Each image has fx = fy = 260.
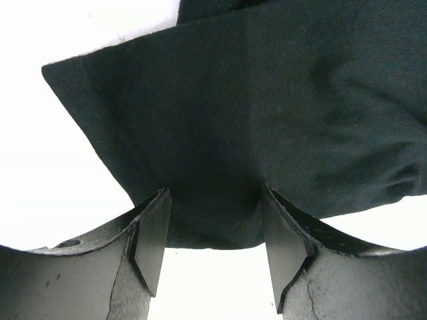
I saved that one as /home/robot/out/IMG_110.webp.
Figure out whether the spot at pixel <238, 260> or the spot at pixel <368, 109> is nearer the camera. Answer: the spot at pixel <368, 109>
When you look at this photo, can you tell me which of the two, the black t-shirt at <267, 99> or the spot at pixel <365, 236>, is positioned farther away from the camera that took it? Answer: the spot at pixel <365, 236>
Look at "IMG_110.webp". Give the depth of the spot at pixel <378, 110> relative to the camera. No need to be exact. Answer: 0.13 m
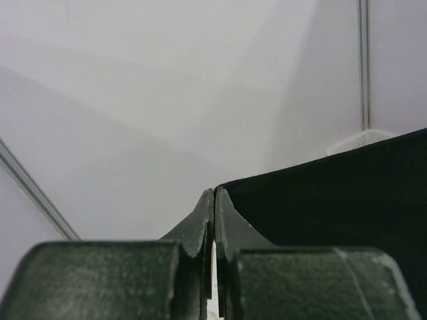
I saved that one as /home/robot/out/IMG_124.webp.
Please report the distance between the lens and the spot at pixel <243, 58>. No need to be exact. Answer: 0.82 m
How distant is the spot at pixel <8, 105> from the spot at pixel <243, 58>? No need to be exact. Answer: 0.65 m
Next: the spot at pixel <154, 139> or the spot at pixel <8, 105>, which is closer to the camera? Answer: the spot at pixel <8, 105>
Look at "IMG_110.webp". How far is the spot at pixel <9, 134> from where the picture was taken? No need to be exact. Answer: 0.13 m
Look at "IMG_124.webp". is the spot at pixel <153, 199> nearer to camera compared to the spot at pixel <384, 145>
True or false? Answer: false
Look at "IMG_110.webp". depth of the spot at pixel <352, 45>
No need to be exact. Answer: 0.11 m
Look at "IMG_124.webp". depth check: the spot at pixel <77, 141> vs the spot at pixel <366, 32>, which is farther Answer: the spot at pixel <366, 32>
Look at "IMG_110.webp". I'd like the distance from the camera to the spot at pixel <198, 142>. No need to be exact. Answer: 0.13 m
